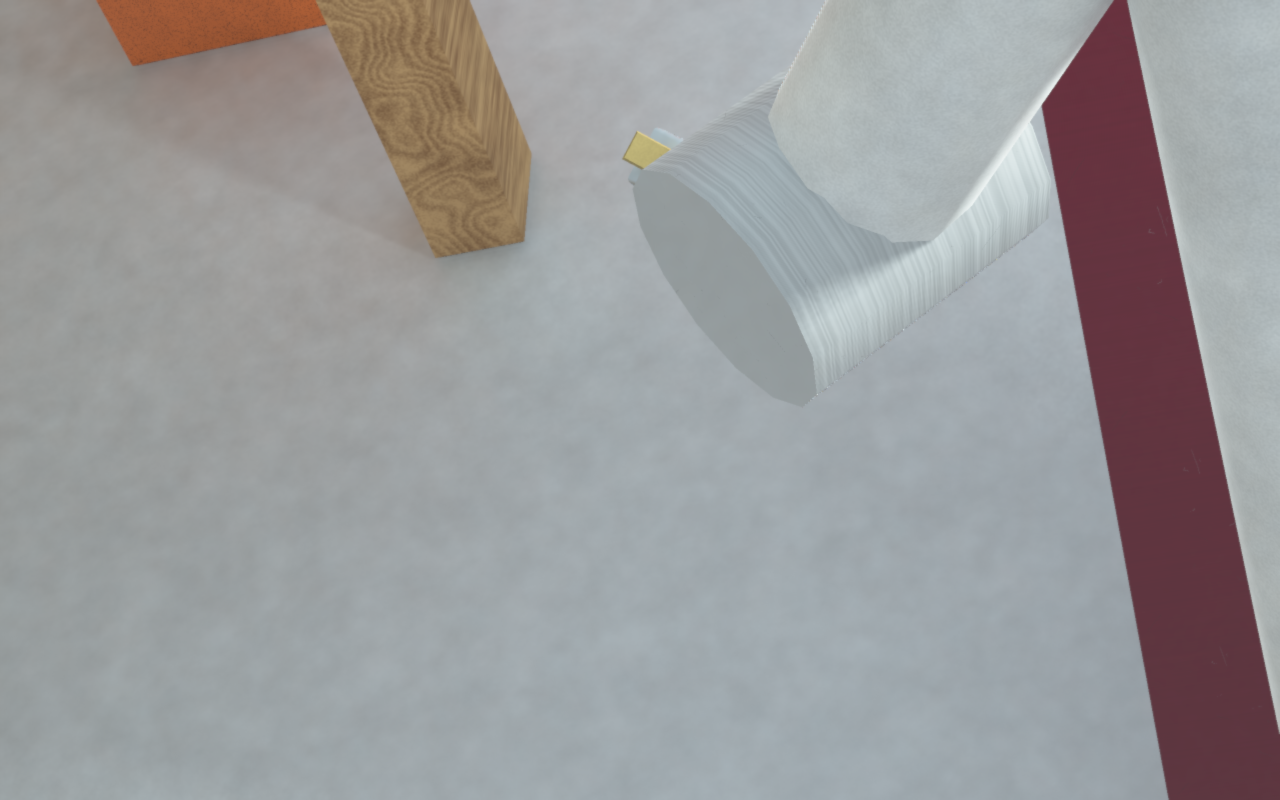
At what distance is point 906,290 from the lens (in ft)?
1.87

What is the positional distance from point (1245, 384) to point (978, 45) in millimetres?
112

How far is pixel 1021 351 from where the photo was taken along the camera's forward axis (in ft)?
6.90

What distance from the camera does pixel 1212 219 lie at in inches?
19.98

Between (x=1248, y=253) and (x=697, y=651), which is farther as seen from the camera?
(x=697, y=651)

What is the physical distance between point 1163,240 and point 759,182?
61.7 cm

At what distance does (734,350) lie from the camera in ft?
2.00

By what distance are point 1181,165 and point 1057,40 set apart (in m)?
0.04

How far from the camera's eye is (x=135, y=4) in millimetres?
2761

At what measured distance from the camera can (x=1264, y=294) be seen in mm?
515

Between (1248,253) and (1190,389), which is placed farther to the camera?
(1190,389)

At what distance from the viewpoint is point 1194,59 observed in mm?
474

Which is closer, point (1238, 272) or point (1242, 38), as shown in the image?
point (1242, 38)

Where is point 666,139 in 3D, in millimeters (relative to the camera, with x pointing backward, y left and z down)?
(-786, -9, -92)

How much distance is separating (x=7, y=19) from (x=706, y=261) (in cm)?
260.8

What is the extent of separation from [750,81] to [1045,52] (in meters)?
2.00

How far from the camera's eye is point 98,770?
2.06 metres

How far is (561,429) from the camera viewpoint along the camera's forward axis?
86.47 inches

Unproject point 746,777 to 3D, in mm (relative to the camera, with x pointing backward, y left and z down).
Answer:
(-1864, -89, 315)

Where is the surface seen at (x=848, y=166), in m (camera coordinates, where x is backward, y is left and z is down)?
(-0.543, -0.051, -0.057)

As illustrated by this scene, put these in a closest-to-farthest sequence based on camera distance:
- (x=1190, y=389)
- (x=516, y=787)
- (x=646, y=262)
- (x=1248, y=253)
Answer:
(x=1248, y=253), (x=1190, y=389), (x=516, y=787), (x=646, y=262)

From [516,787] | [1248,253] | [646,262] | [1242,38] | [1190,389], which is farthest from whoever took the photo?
[646,262]

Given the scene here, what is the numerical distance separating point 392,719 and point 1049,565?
0.60 meters
